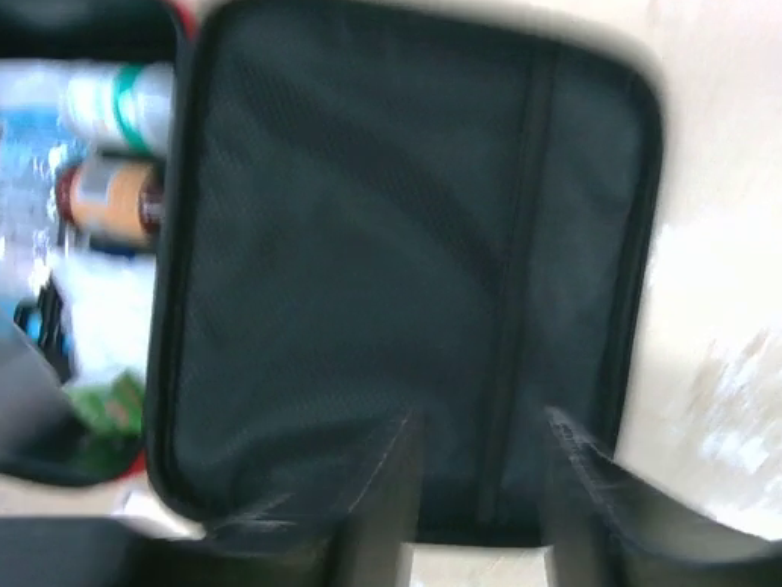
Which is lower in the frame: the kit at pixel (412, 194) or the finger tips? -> the finger tips
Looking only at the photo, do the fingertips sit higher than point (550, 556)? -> yes
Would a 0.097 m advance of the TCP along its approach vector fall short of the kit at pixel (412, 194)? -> yes
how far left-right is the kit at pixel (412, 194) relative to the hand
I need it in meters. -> 0.029 m to the left
